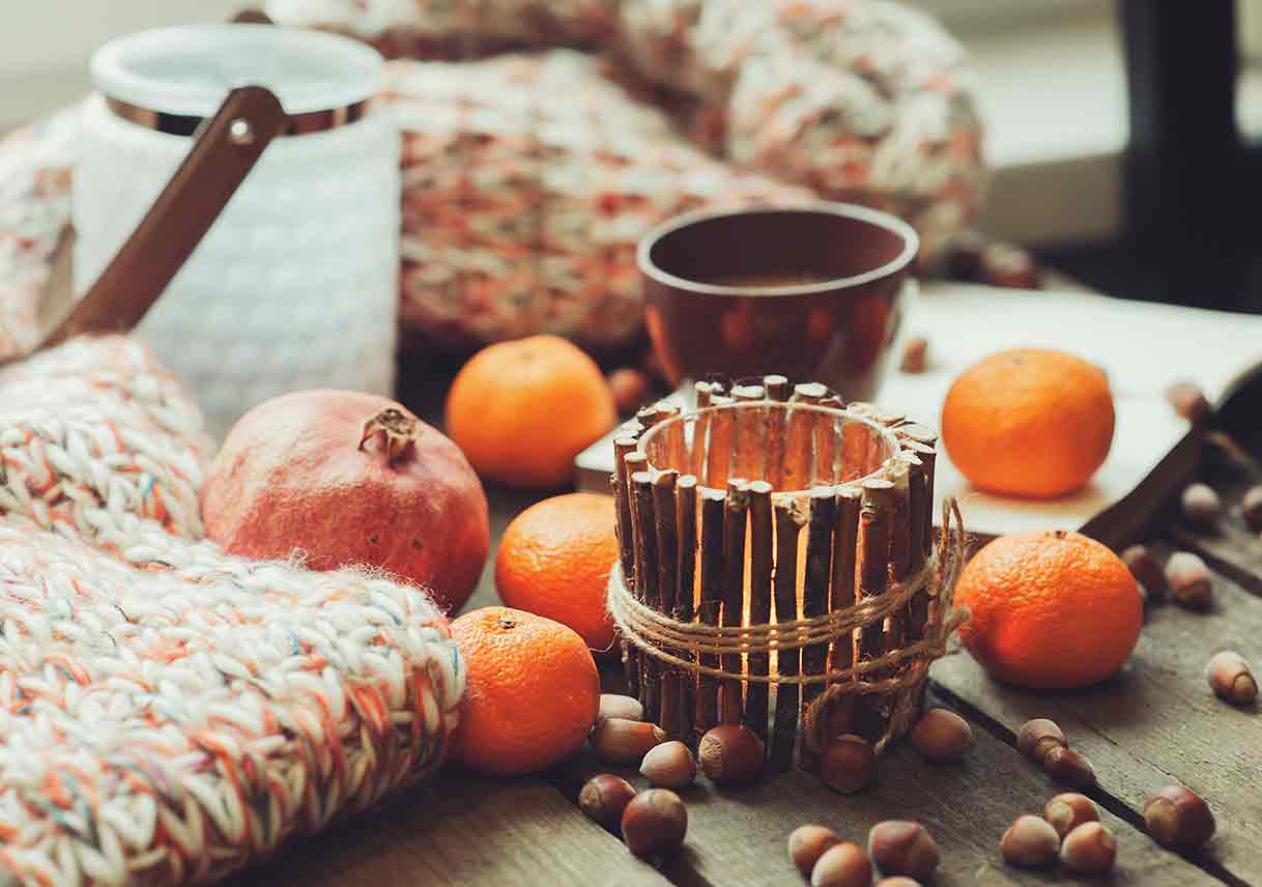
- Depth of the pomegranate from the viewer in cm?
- 75.7 cm
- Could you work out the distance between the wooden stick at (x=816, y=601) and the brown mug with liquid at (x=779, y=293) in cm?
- 17.0 cm
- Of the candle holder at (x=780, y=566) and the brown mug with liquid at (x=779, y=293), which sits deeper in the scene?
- the brown mug with liquid
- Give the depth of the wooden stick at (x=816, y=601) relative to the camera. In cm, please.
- 70.9 cm
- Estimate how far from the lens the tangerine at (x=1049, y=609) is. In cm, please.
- 74.9 cm
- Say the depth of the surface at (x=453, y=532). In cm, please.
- 77.1 cm
